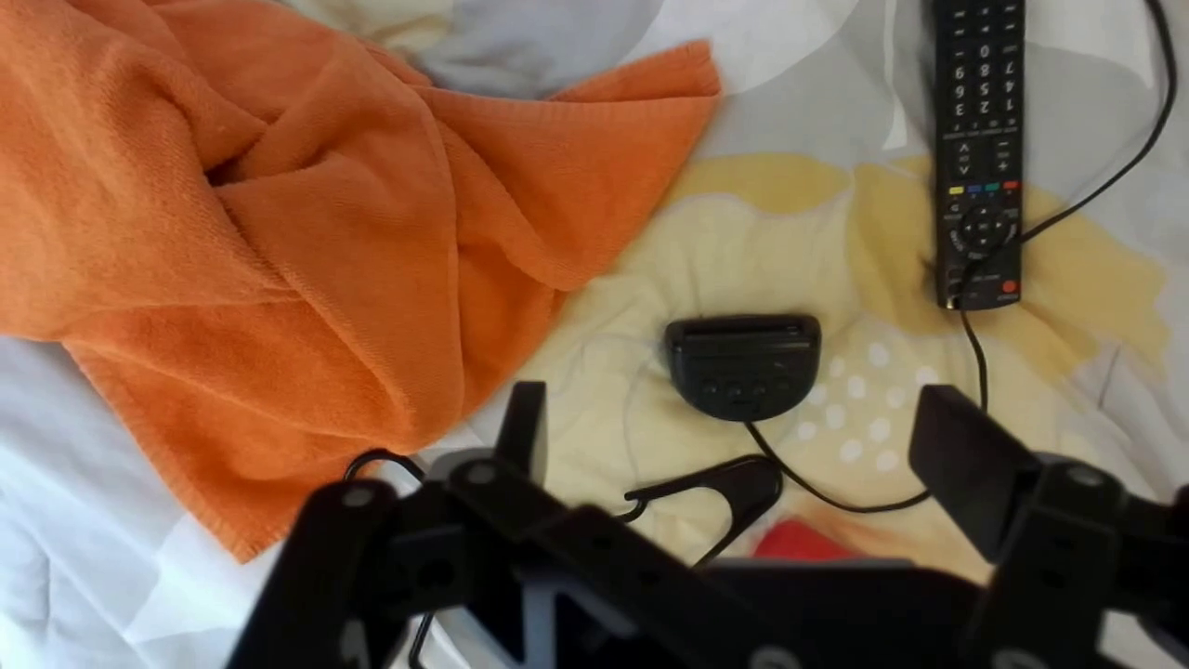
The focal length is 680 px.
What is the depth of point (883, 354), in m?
0.454
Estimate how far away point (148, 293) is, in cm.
33.9
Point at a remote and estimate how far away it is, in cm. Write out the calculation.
Pixel: (976, 38)
Opposite edges: (935, 155), (1021, 155)
Span in the image = 1021 − 935 = 86 px
Actual span ≈ 5.0 cm
Distance = focal length × actual span / span in the image = 680 × 5.0 / 86 = 39.5 cm
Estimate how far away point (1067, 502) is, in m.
0.108
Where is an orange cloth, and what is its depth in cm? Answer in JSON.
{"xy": [307, 230], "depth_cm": 33.8}
